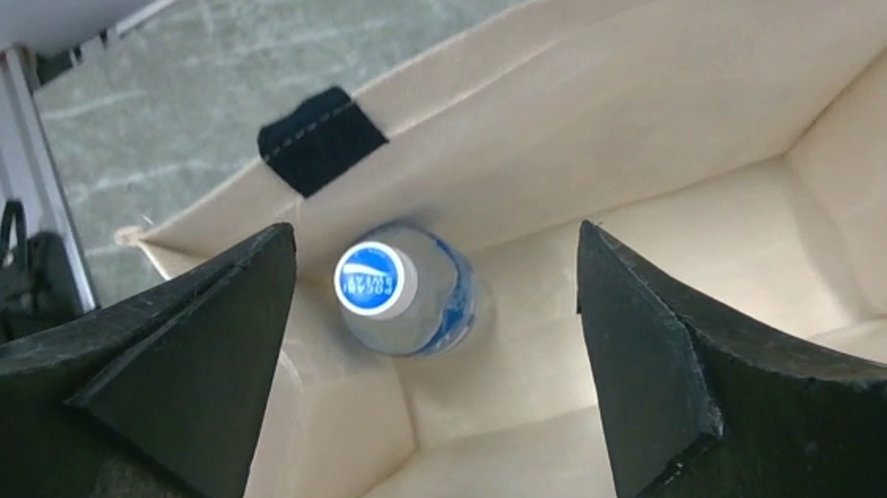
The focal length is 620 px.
> Check whether the black strap at (314, 144) lies right of the TCP. Reply YES or NO.
NO
> What's the along-axis gap between the gripper tips and the blue label at (367, 278)? I need it in cm. Use a full sentence.
Along where the gripper points, the separation between its tips and the blue label at (367, 278) is 4.2 centimetres.
> The bag at (728, 101) right of the gripper? Reply YES or NO.
YES
> Estimate how much forward motion is left before the fingertips draw level with the bag at (728, 101). I need it in cm. Use a full sentence.
The approach depth from the fingertips to the bag at (728, 101) is about 14.3 centimetres.
> gripper pushed 10 centimetres where it points... still short of the black strap at (314, 144)? Reply YES or NO.
NO
> What's the sideways correction so the jaws line up with the blue label at (367, 278)? I need it in cm. Use a full sentence.
In the left-right direction, the blue label at (367, 278) is displaced from the claw by 3.0 centimetres to the left.
